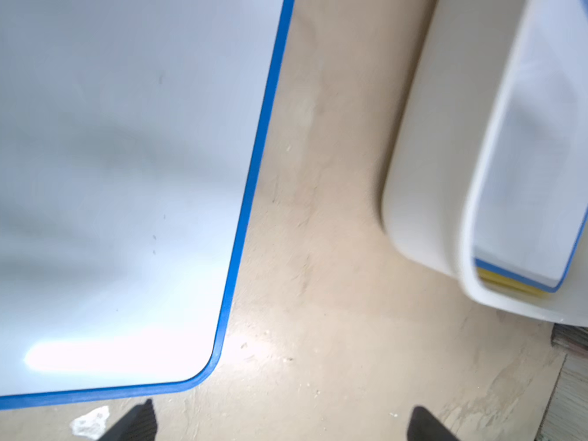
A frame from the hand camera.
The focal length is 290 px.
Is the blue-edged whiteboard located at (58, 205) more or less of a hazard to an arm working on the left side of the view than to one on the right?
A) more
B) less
A
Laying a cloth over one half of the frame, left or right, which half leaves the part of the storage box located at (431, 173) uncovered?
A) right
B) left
B
